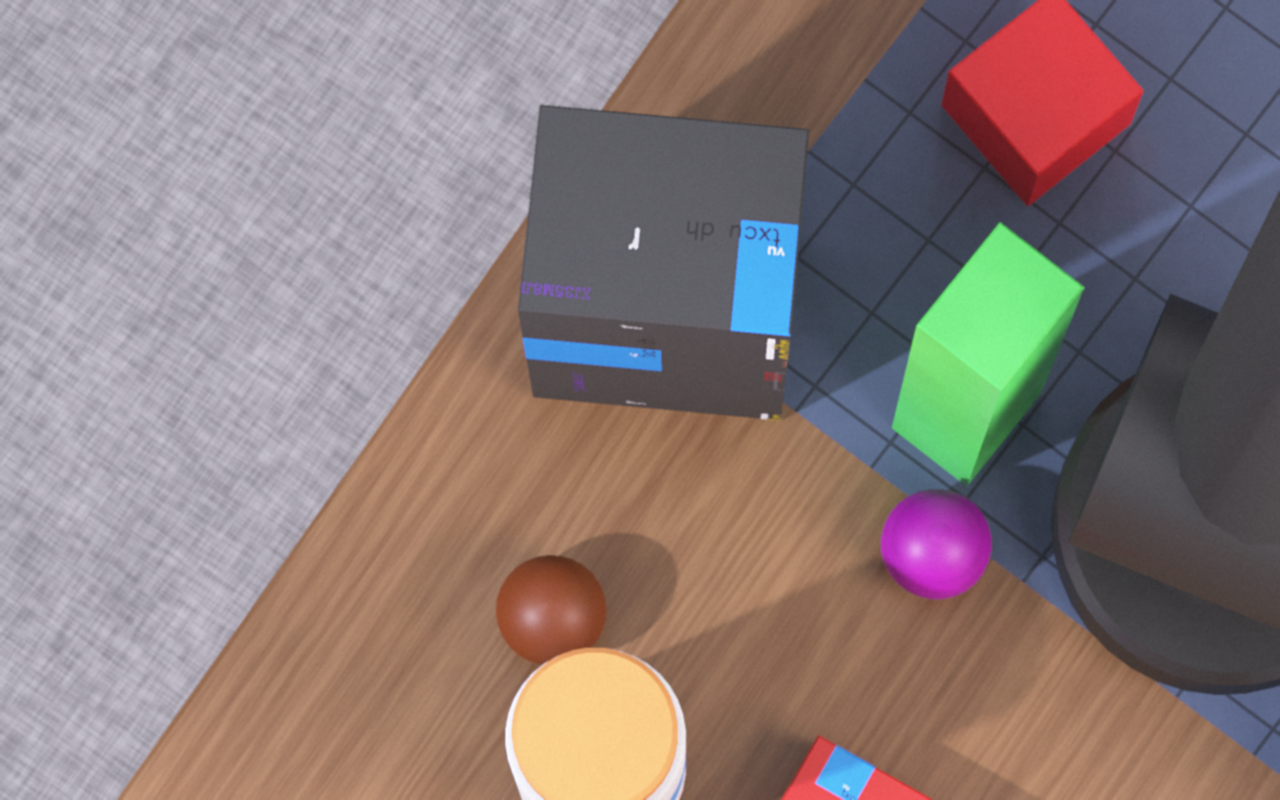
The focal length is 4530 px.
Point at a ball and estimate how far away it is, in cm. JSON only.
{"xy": [936, 544], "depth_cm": 161.2}
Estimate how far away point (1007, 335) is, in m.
1.48
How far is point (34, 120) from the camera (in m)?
2.52
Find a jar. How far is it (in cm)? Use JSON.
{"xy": [596, 730], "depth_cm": 151.9}
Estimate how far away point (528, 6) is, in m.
2.53
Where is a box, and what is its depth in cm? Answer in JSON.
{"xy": [984, 353], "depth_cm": 147.7}
